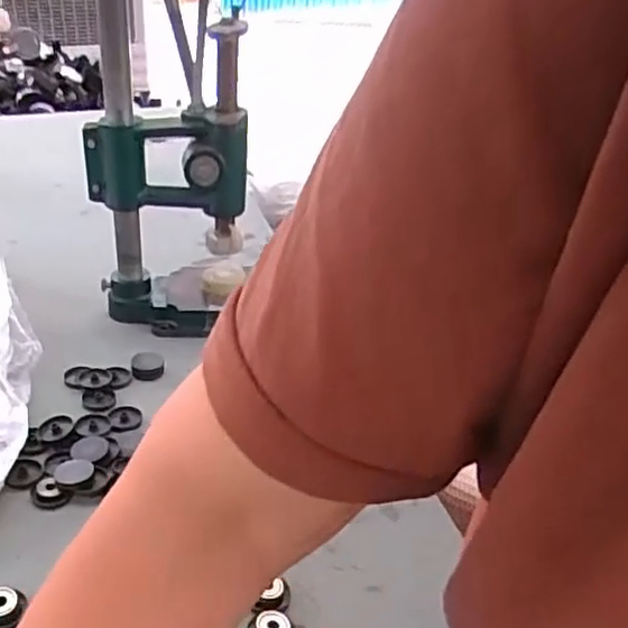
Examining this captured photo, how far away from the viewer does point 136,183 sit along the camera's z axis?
733mm

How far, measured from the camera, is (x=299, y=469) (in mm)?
216

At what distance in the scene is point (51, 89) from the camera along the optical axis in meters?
1.781

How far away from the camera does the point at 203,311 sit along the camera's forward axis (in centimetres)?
77.0

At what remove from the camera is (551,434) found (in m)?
0.181

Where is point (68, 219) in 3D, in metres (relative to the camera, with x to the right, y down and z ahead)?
(-0.394, -0.147, 1.100)

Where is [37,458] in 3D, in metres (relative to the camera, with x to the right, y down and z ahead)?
(-0.238, 0.123, 0.560)

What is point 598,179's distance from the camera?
150 millimetres

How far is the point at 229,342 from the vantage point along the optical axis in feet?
0.767

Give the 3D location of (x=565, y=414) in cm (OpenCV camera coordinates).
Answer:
(5.6, 2.5, 17.7)

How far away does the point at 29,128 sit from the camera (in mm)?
1567

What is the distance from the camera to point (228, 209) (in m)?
0.752
